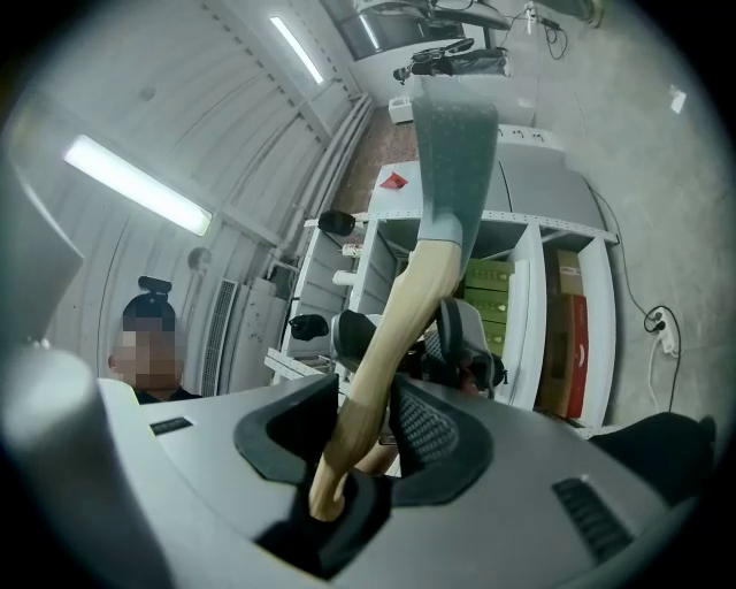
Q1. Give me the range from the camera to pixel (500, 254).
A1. Close to 1.017 meters.

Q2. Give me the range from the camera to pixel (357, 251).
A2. Close to 1.063 meters.

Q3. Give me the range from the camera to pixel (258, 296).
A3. Close to 1.522 meters.

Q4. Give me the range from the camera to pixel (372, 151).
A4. Close to 2.303 meters.

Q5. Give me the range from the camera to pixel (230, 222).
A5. Close to 1.367 meters.

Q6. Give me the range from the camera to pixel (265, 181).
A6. Close to 1.683 meters.

